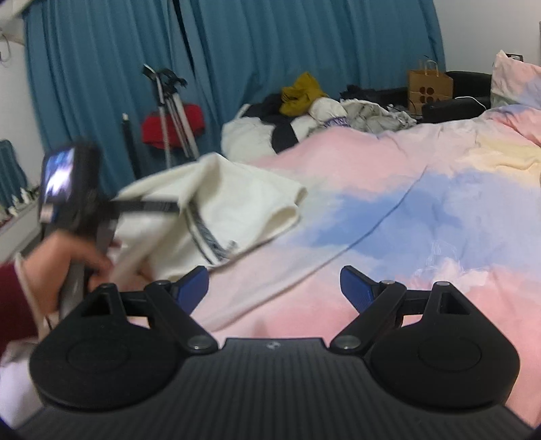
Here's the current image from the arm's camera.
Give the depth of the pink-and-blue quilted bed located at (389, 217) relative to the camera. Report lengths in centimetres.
30.5 centimetres
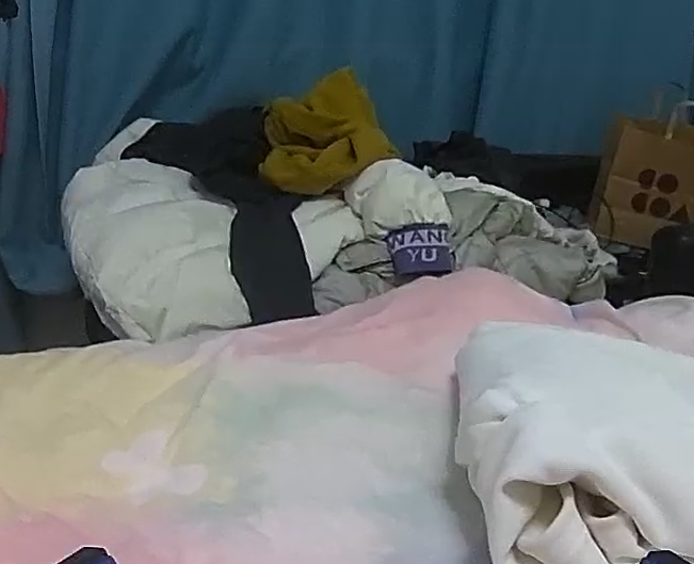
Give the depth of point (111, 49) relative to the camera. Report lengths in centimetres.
156.7 centimetres
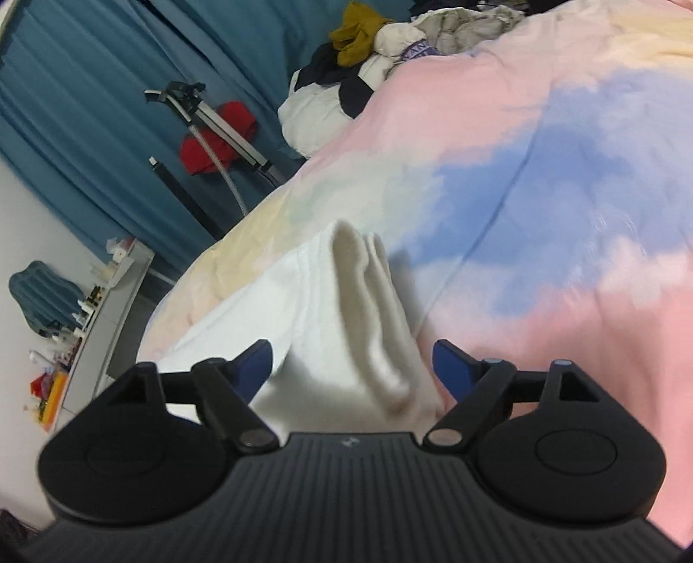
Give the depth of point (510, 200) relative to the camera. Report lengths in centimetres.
25.0 centimetres
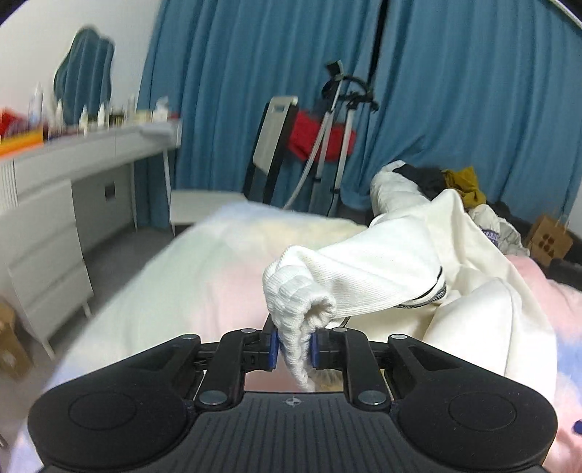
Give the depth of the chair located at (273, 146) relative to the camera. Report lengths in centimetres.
117.8 centimetres
